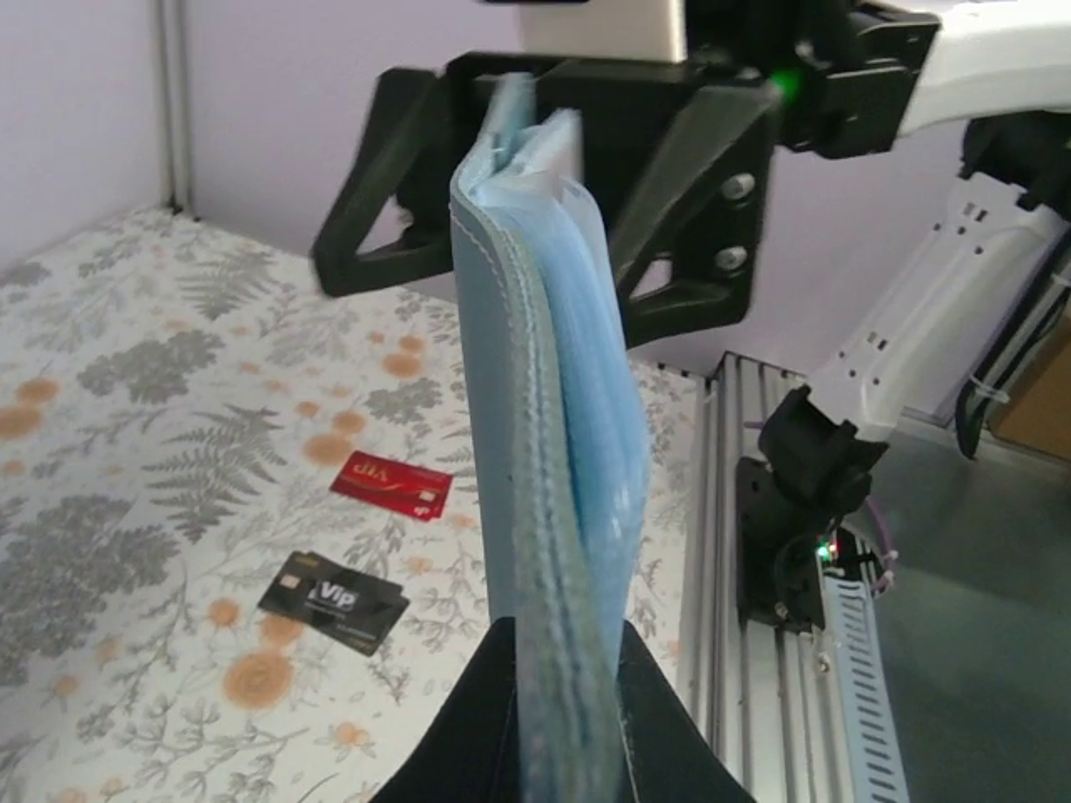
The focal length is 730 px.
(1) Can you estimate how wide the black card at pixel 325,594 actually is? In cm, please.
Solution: 4.8 cm
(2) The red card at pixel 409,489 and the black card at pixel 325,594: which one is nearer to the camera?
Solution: The black card
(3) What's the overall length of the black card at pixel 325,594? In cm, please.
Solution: 9.0 cm
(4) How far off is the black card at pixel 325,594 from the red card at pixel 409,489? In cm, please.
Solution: 12.4 cm
